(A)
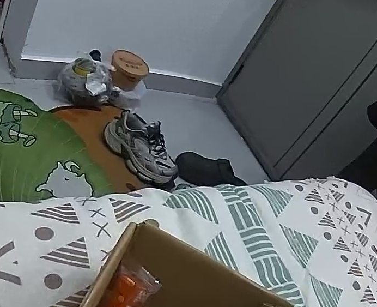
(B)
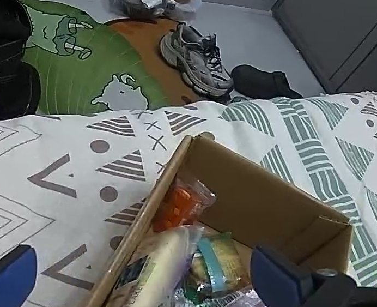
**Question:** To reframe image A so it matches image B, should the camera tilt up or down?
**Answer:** Down

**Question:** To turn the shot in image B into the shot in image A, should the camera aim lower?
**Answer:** No

